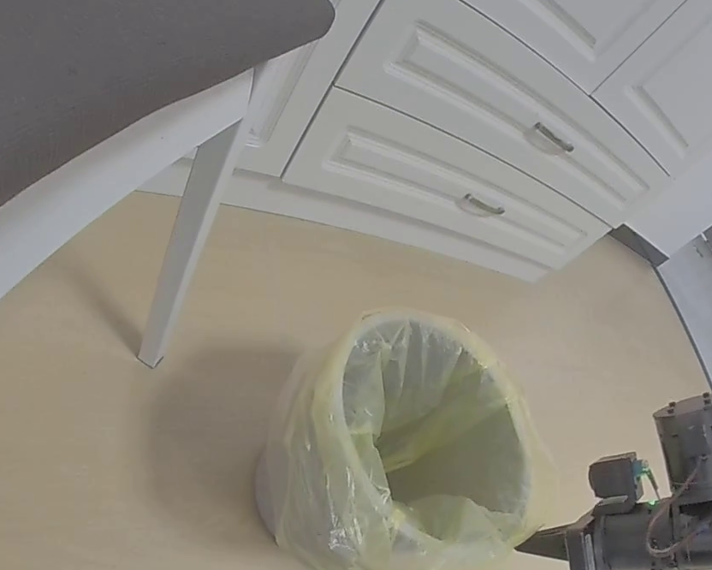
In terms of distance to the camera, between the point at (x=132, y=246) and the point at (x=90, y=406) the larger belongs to the point at (x=132, y=246).
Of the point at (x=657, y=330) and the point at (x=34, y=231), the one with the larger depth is the point at (x=657, y=330).
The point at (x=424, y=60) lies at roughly 64 centimeters from the camera.
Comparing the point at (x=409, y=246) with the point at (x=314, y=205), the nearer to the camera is the point at (x=314, y=205).
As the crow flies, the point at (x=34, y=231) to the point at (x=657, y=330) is 225 centimeters.
